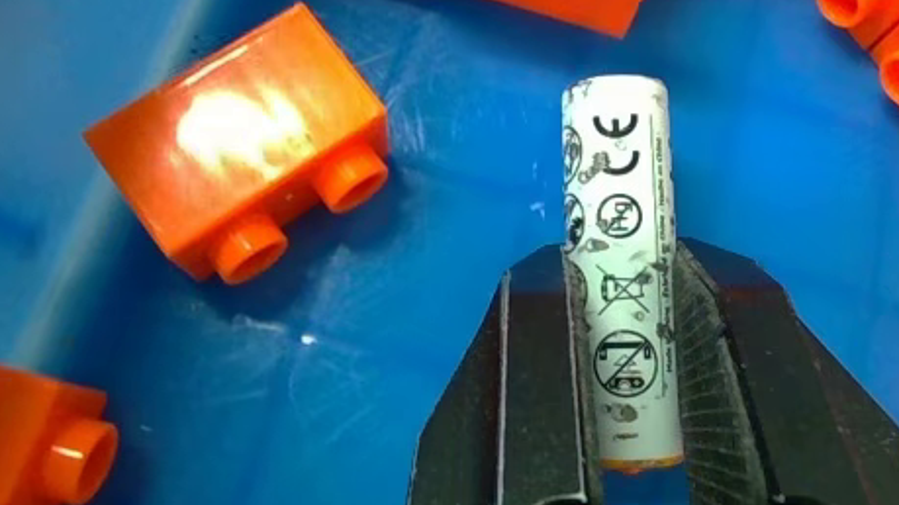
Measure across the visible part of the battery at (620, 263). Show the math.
Actual size ≈ 4.9 cm
Opposite edges: (613, 75), (628, 466)
Size in pixels = √((628 - 613)² + (466 - 75)²) = 391 px
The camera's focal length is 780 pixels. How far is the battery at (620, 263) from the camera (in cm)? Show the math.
Depth = focal length × actual size / size in pixels = 780 × 4.9 / 391 = 9.8 cm
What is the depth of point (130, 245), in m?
0.10
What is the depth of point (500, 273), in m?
0.10
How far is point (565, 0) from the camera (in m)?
0.11
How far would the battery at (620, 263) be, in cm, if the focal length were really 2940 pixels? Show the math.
Depth = focal length × actual size / size in pixels = 2940 × 4.9 / 391 = 36.8 cm
